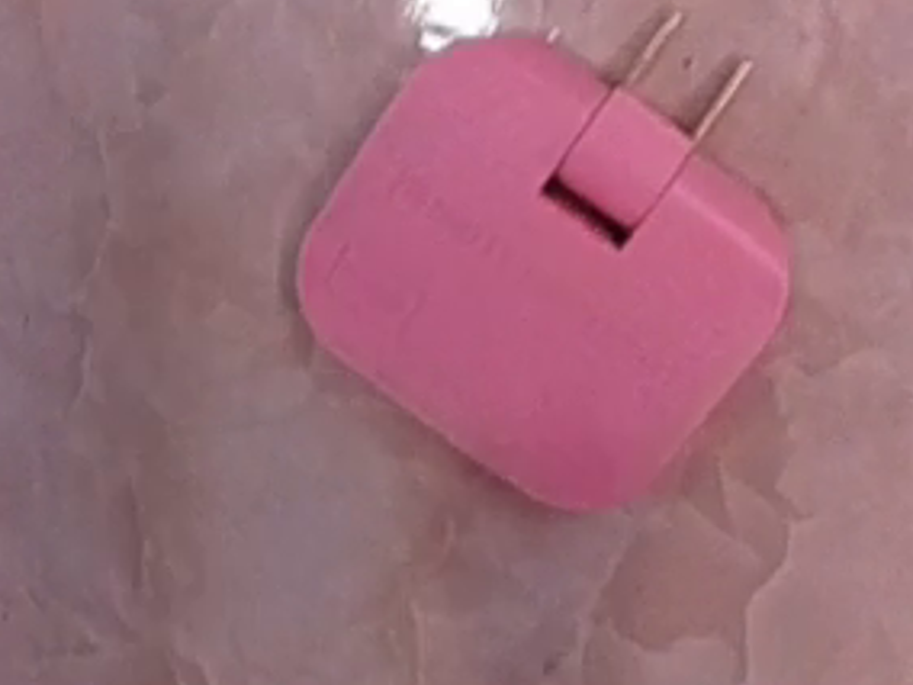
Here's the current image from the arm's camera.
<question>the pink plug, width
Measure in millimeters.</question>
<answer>65 mm.</answer>
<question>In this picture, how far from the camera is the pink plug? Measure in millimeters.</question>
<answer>164 mm.</answer>
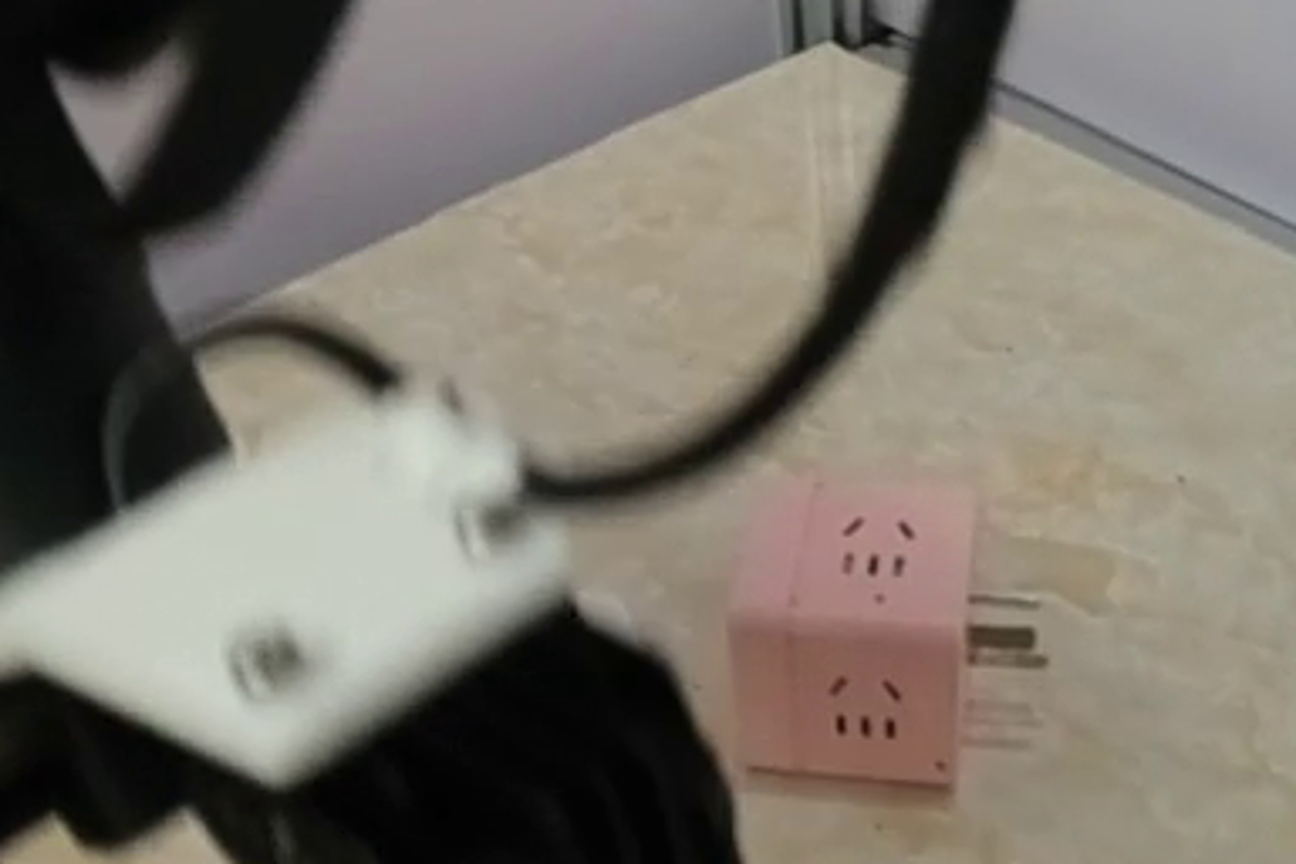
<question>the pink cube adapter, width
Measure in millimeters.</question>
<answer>58 mm.</answer>
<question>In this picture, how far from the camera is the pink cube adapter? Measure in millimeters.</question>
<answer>419 mm.</answer>
